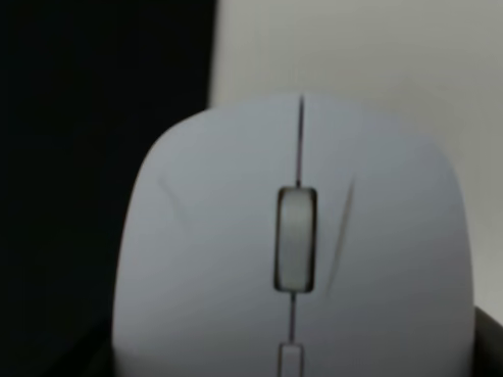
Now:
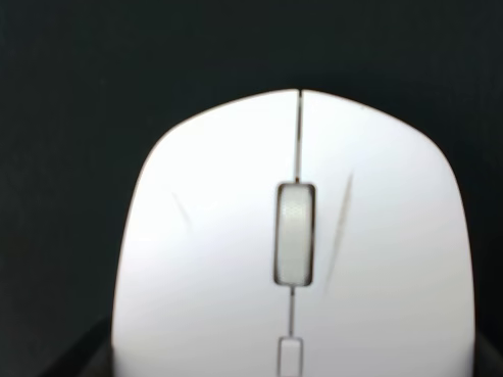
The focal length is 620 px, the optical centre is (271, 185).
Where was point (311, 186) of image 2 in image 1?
moved
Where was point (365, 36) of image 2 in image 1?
out of view
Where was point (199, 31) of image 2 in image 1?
out of view
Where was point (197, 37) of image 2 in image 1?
out of view
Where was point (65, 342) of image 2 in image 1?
on the gripper
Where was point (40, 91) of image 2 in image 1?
out of view
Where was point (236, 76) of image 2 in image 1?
out of view
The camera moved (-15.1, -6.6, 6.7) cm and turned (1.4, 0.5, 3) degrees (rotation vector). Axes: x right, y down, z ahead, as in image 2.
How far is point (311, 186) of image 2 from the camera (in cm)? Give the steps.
Same point in image 1: it moved, so can't triangulate
Depth ~ 10.4 cm
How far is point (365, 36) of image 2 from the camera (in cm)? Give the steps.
Same point in image 1: out of view, so can't triangulate
Depth ~ 11.9 cm
